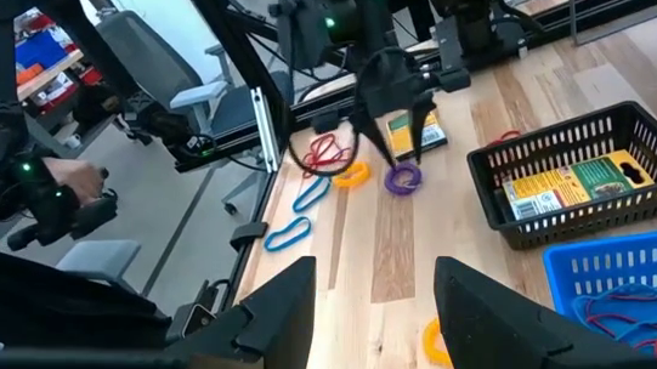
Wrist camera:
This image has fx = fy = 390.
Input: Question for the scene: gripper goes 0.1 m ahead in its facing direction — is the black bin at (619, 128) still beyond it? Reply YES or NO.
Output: YES
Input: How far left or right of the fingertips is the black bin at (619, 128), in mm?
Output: 257 mm to the right
